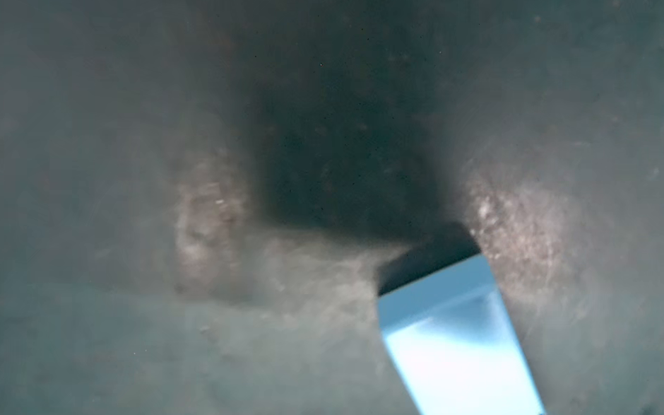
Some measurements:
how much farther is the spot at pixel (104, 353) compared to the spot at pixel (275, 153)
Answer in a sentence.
The camera's distance to the spot at pixel (104, 353) is greater than its distance to the spot at pixel (275, 153) by 0.023 meters.

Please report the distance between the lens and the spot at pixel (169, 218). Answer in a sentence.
Judging by eye, the spot at pixel (169, 218) is 0.111 meters from the camera.

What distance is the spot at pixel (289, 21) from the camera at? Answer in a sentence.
The spot at pixel (289, 21) is at a depth of 0.092 meters.

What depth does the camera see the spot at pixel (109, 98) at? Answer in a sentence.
Judging by eye, the spot at pixel (109, 98) is 0.101 meters from the camera.

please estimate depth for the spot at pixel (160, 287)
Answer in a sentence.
In camera coordinates, the spot at pixel (160, 287) has a depth of 0.118 meters.

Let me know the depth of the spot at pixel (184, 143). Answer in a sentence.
The camera is separated from the spot at pixel (184, 143) by 0.103 meters.

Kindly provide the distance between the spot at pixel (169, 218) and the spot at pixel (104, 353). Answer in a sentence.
In the real scene, the spot at pixel (169, 218) and the spot at pixel (104, 353) are separated by 0.041 meters, point to point.

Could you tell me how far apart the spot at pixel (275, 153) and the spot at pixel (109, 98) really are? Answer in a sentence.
The distance from the spot at pixel (275, 153) to the spot at pixel (109, 98) is 0.034 meters.

